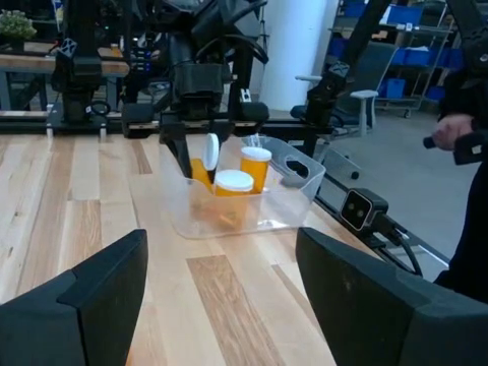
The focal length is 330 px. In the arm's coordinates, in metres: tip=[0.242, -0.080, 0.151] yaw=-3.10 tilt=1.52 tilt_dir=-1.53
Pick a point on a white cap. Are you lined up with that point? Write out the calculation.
White cap: pixel (235, 181)
Where the gripper would land if lowered straight down: below the image
Gap right in the image ~ 0.044 m
Gap up in the image ~ 0.274 m
Image right, in the arm's axes = (cos(yaw), sin(yaw)) = (cos(-3.10), sin(-3.10)) = (-0.999, -0.042)
Image up, in the arm's axes = (-sin(yaw), cos(yaw)) = (0.042, -0.999)
Move = gap right * image right + gap up * image up = 0.044 * (-0.999, -0.042) + 0.274 * (0.042, -0.999) = (-0.032, -0.276) m
New position = tip + move = (0.242, -0.080) + (-0.032, -0.276) = (0.210, -0.356) m
Length of the move = sqrt((-0.032)**2 + (-0.276)**2) = 0.278 m
Lined up (within 0.02 m)? 0.278 >= 0.02, so no
